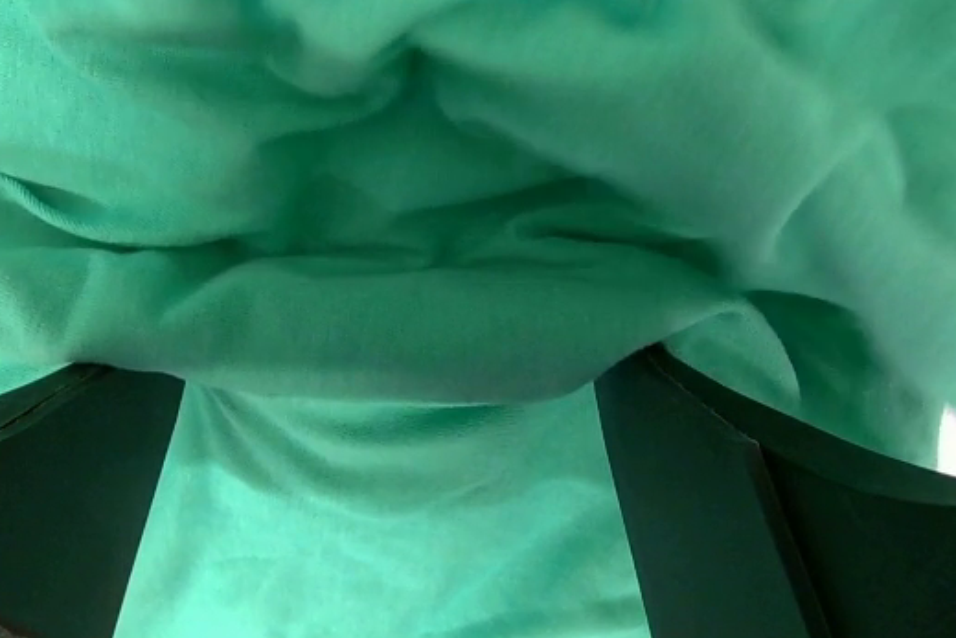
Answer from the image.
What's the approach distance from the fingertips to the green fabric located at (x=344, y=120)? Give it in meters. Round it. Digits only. 0.01
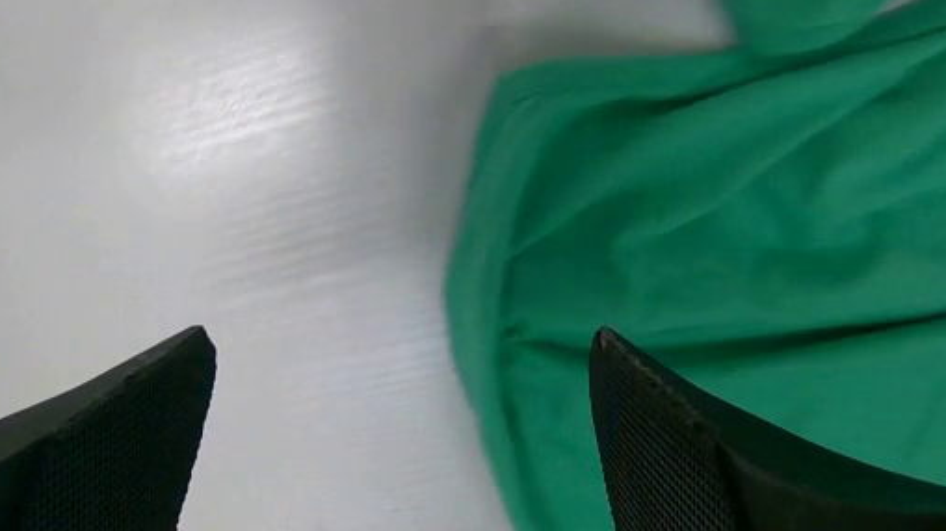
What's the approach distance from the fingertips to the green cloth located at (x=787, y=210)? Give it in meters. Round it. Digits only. 0.07
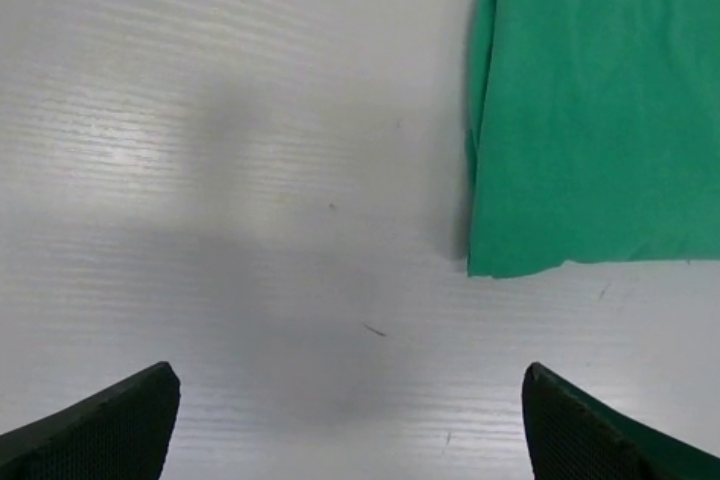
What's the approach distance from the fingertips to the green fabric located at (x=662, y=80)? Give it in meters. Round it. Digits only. 0.16
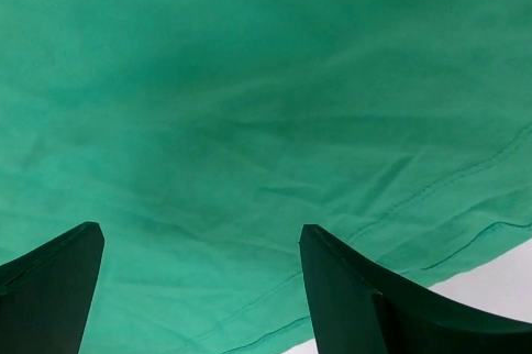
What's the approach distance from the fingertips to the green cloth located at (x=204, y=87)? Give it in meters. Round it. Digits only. 0.03
